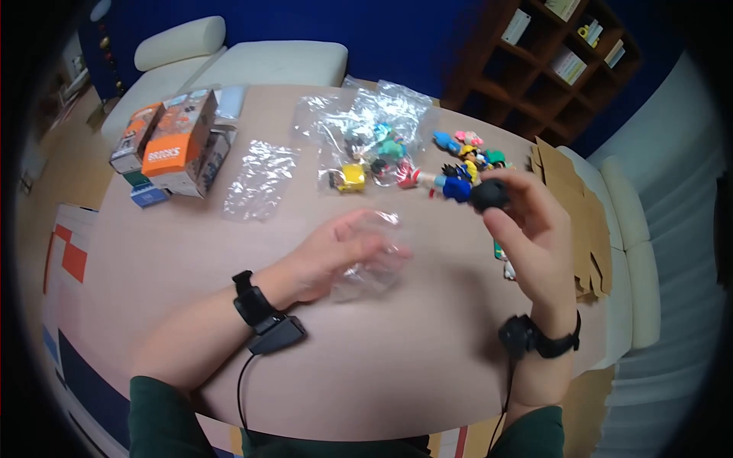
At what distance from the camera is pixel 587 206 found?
15.66 inches

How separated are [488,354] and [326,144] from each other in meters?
0.415

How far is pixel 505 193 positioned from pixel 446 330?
0.199 m

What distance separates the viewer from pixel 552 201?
0.146 metres

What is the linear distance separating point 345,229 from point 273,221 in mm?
127

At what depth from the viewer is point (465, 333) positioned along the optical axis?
0.280 m

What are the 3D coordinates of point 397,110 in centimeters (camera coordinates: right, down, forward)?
(3.9, -19.7, 34.5)

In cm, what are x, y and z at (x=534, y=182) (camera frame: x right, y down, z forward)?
(13.1, -4.0, 15.5)

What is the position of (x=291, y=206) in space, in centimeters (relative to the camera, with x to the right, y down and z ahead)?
(-12.0, -3.8, 33.1)

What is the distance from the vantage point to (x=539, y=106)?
1.208 metres

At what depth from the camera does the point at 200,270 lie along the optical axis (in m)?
0.236

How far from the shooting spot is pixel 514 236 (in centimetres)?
15.7

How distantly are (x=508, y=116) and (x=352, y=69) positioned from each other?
1397mm

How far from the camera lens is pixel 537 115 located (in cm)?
128.9

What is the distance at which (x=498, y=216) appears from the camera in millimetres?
162

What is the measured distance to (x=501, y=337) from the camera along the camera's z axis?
20.6cm
